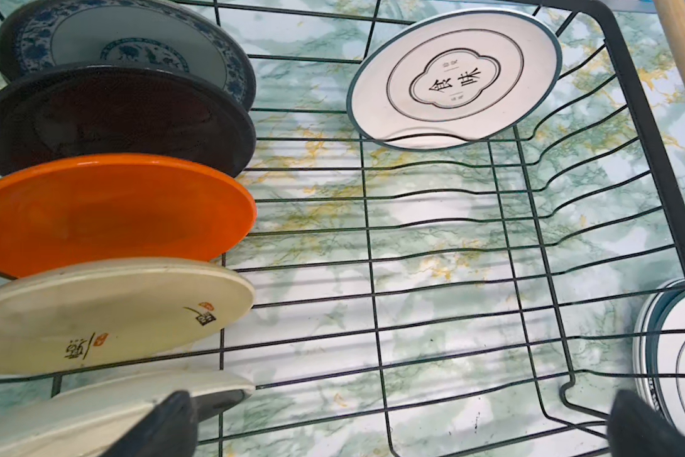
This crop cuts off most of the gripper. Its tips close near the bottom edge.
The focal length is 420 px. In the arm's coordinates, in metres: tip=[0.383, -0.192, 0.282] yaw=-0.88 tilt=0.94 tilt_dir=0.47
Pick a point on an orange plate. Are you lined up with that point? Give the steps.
Orange plate: pixel (86, 209)
Where the gripper would land if lowered straight down: (296, 394)
Error right in the picture ≈ -0.135 m
Error up in the picture ≈ 0.093 m
Picture right, in the arm's axes = (cos(yaw), sin(yaw)) = (cos(-0.88), sin(-0.88)) = (0.637, -0.771)
Picture up, in the arm's axes = (-sin(yaw), cos(yaw)) = (0.771, 0.637)
Move = error right * picture right + error up * picture up = -0.135 * (0.637, -0.771) + 0.093 * (0.771, 0.637) = (-0.014, 0.163) m
Goal = tip + move = (0.383, -0.192) + (-0.014, 0.163) = (0.369, -0.029) m
Length of the move = sqrt((-0.014)^2 + 0.163^2) = 0.164 m
Lined up (within 0.02 m)? 0.164 >= 0.02, so no
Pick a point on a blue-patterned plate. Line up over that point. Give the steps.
Blue-patterned plate: pixel (77, 26)
Where the gripper would land if lowered straight down: (296, 394)
Error right in the picture ≈ -0.162 m
Error up in the picture ≈ 0.198 m
Picture right, in the arm's axes = (cos(yaw), sin(yaw)) = (cos(-0.88), sin(-0.88)) = (0.637, -0.771)
Picture up, in the arm's axes = (-sin(yaw), cos(yaw)) = (0.771, 0.637)
Move = error right * picture right + error up * picture up = -0.162 * (0.637, -0.771) + 0.198 * (0.771, 0.637) = (0.049, 0.251) m
Goal = tip + move = (0.383, -0.192) + (0.049, 0.251) = (0.432, 0.059) m
Length of the move = sqrt(0.049^2 + 0.251^2) = 0.256 m
Already lined up (within 0.02 m)? 0.256 >= 0.02, so no
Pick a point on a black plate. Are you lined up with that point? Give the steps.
Black plate: pixel (77, 109)
Where the gripper would land if lowered straight down: (296, 394)
Error right in the picture ≈ -0.149 m
Error up in the picture ≈ 0.146 m
Picture right, in the arm's axes = (cos(yaw), sin(yaw)) = (cos(-0.88), sin(-0.88)) = (0.637, -0.771)
Picture up, in the arm's axes = (-sin(yaw), cos(yaw)) = (0.771, 0.637)
Move = error right * picture right + error up * picture up = -0.149 * (0.637, -0.771) + 0.146 * (0.771, 0.637) = (0.018, 0.208) m
Goal = tip + move = (0.383, -0.192) + (0.018, 0.208) = (0.401, 0.016) m
Length of the move = sqrt(0.018^2 + 0.208^2) = 0.209 m
Lined up (within 0.02 m)? 0.209 >= 0.02, so no
